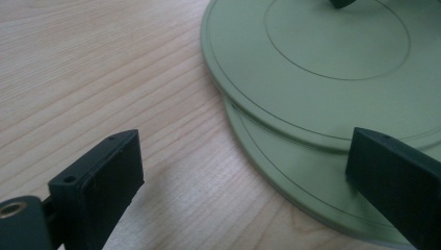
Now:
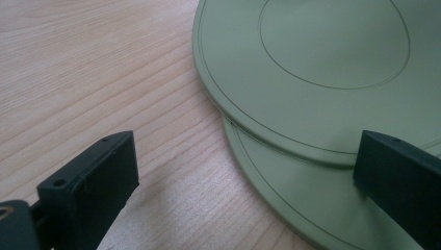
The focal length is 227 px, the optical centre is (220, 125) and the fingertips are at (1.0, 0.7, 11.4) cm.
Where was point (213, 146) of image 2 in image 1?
[215, 127]
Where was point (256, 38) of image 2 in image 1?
[262, 30]
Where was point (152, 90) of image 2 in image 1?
[155, 75]
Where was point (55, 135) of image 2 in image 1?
[62, 119]
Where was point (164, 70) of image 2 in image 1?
[167, 57]
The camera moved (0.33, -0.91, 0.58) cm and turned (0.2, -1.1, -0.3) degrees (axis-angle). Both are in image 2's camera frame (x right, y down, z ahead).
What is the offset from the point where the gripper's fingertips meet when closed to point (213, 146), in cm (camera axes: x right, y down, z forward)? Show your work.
Match in image 1: (215, 127)
Lens distortion: small
With the camera's turn undone = (215, 127) rotated by (-0.2, 1.1, 0.3) degrees = (219, 128)
Shift in y = 128 - 146 = -18 px
Pixels from centre = 128 - 125 = 3 px
Depth = (focal length * move down - pixels from centre * move ahead) / shift = (227 * (-0.91) - 3 * 0.58) / (-18) = (-206.57 - 1.74) / (-18) = -208.31 / (-18) = 11.6 cm
Right of the camera = (x - centre x) * depth / focal length = (213 - 220) * 11.6 / 227 = -0.4 cm
Down from the camera = (y - centre y) * depth / focal length = (146 - 125) * 11.6 / 227 = 1.1 cm
Offset = (right, down, depth) - fingertips = (-0.4, 1.1, 11.6) - (1.0, 0.7, 11.4) = (-1.4, 0.4, 0.2) cm
If I closed now, would that point be between the fingertips? yes
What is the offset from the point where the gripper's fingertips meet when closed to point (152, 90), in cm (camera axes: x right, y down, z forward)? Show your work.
Match in image 1: (155, 75)
Lens distortion: small
With the camera's turn undone = (155, 75) rotated by (-0.2, 1.1, 0.3) degrees = (160, 76)
Shift in y = 76 - 90 = -14 px
Pixels from centre = 76 - 125 = -49 px
Depth = (focal length * move down - pixels from centre * move ahead) / shift = (227 * (-0.91) - (-49) * 0.58) / (-14) = (-206.57 - (-28.42)) / (-14) = -178.15 / (-14) = 12.7 cm
Right of the camera = (x - centre x) * depth / focal length = (152 - 220) * 12.7 / 227 = -3.8 cm
Down from the camera = (y - centre y) * depth / focal length = (90 - 125) * 12.7 / 227 = -2.0 cm
Offset = (right, down, depth) - fingertips = (-3.8, -2.0, 12.7) - (1.0, 0.7, 11.4) = (-4.8, -2.7, 1.3) cm
If I closed now, would that point be between the fingertips? no
